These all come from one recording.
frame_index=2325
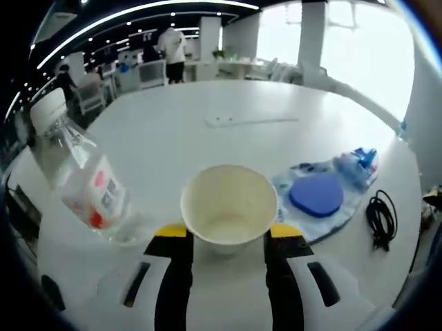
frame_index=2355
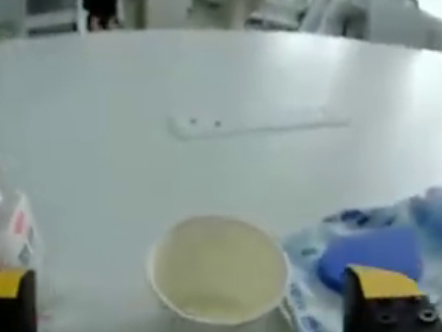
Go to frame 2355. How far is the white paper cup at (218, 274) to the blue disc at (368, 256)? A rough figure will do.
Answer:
0.14 metres
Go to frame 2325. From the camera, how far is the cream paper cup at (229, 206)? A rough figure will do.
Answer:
0.13 metres
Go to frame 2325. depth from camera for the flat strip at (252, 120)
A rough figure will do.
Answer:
0.38 metres
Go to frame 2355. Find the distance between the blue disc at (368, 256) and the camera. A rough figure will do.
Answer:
0.26 metres
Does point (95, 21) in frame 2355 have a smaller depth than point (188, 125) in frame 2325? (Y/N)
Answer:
N
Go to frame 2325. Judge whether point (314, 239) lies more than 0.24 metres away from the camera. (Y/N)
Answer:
N
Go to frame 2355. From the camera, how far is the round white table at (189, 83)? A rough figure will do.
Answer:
0.55 metres
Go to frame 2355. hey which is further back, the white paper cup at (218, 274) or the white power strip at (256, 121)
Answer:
The white power strip
